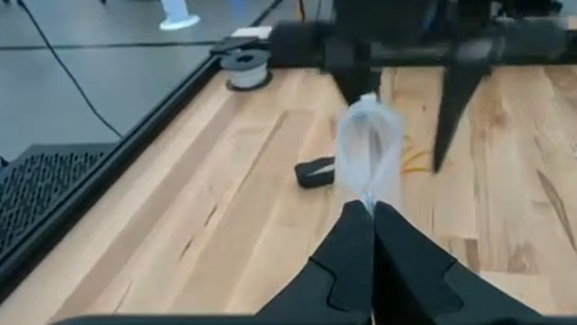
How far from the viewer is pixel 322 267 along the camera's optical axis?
2.82 inches

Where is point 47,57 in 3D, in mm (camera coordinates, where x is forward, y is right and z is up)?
(3358, -1731, 764)

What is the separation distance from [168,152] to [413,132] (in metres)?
0.274

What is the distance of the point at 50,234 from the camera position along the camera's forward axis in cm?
41.8

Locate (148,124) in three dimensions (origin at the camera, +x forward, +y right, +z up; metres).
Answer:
(0.549, -0.166, 0.046)

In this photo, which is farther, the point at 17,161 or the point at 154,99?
the point at 154,99

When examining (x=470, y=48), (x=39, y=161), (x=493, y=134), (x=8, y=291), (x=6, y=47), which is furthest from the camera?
(x=6, y=47)

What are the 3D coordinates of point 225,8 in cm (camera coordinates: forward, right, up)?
(372.7, -51.7, 127.5)

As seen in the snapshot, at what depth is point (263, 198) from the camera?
1.384 ft

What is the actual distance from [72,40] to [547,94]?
12.494ft

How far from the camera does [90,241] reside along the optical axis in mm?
414

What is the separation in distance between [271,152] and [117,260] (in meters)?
0.183

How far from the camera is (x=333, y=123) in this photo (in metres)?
0.511

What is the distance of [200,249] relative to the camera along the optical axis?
38.1 centimetres

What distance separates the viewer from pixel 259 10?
11.685ft

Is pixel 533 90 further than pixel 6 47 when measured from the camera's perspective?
No

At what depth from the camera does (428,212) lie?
37.1 centimetres

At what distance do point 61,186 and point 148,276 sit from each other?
490 mm

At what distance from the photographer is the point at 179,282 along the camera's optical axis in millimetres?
355

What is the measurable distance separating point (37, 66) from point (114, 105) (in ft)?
3.666

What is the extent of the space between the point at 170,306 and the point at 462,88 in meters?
0.256

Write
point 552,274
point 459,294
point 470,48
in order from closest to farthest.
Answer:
point 459,294
point 470,48
point 552,274

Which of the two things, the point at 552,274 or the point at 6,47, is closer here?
the point at 552,274
